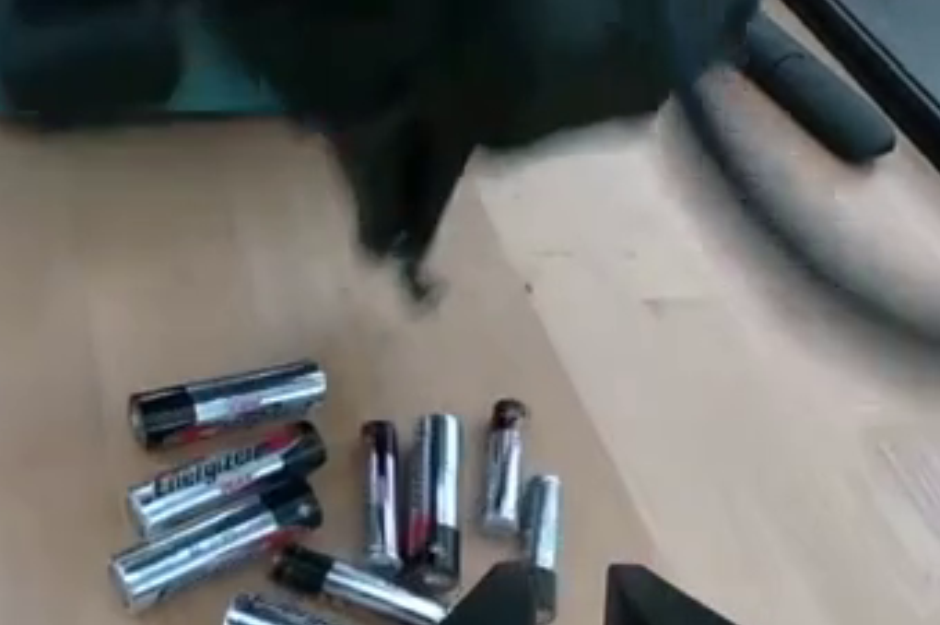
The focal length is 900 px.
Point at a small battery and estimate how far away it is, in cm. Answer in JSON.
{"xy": [170, 560], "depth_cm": 19.9}
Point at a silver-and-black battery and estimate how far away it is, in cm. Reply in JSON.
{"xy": [501, 474], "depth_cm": 25.3}
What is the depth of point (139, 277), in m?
0.259
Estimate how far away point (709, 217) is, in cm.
38.3
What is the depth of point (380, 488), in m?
0.231
